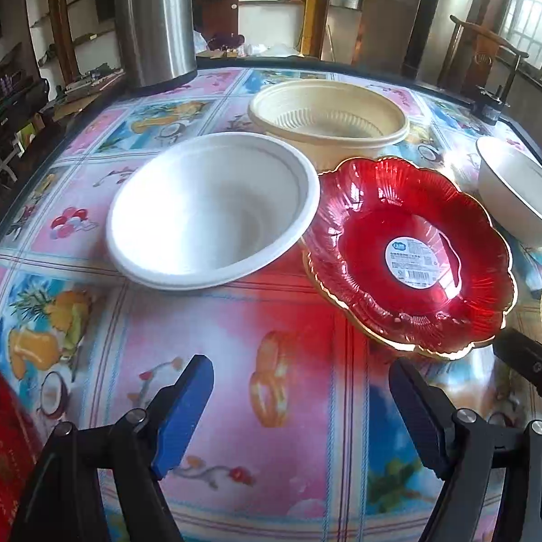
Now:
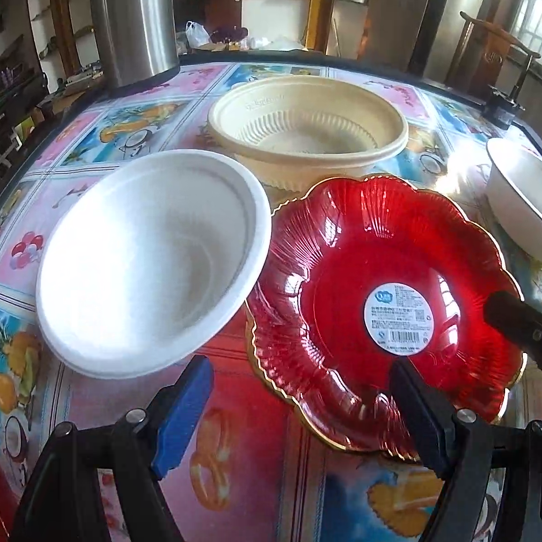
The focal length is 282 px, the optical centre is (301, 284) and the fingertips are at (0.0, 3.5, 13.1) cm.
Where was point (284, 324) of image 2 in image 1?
[330, 256]
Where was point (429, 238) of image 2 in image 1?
[432, 206]
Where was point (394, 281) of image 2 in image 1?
[406, 236]
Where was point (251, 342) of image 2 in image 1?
[308, 264]
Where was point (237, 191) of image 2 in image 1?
[285, 162]
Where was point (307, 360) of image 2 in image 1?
[348, 284]
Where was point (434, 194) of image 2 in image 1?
[434, 172]
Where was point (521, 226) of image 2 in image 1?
[508, 212]
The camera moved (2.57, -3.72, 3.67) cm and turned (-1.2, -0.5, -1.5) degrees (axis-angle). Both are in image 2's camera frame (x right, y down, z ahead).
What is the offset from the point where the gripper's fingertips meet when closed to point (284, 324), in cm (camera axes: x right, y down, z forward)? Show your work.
Same point in image 1: (330, 256)
Lens distortion: small
Without the rotation = (330, 256) rotated by (1.2, 0.5, 1.5) degrees = (333, 251)
Shift in y = 251 - 324 = -73 px
Pixels from centre = 251 - 284 = -33 px
Depth = (focal length * move down - pixels from centre * move ahead) / shift = (282 * (-3.72) - (-33) * 3.67) / (-73) = (-1049.04 - (-121.11)) / (-73) = -927.93 / (-73) = 12.7 cm
Right of the camera = (x - centre x) * depth / focal length = (284 - 301) * 12.7 / 282 = -0.8 cm
Down from the camera = (y - centre y) * depth / focal length = (324 - 284) * 12.7 / 282 = 1.8 cm
From the fingertips = (right, down, depth) - fingertips = (-0.8, 1.8, 12.7) - (0.0, 3.5, 13.1) = (-0.8, -1.7, -0.4) cm
Would the fingertips close on that exact spot? maybe
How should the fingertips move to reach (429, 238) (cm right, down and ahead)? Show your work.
Same point in image 1: (432, 206)
Lens distortion: too large to triangulate
Estimated depth ≈ 16.4 cm
Right of the camera ≈ 8.1 cm
Down from the camera ≈ -2.9 cm
From the fingertips = (right, down, depth) - fingertips = (8.1, -2.9, 16.4) - (0.0, 3.5, 13.1) = (8.1, -6.4, 3.3) cm
Would the fingertips close on that exact spot? no
